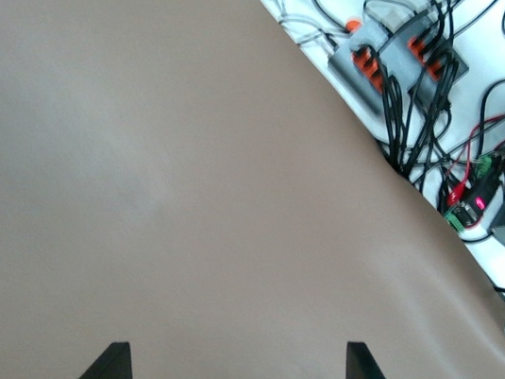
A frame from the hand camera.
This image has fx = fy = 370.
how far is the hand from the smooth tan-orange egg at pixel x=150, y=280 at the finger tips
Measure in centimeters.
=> Can't see any smooth tan-orange egg
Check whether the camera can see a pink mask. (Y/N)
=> N
Locate a power strip and estimate the distance from the camera (centimeters).
=> x=401, y=62, 46.4 cm
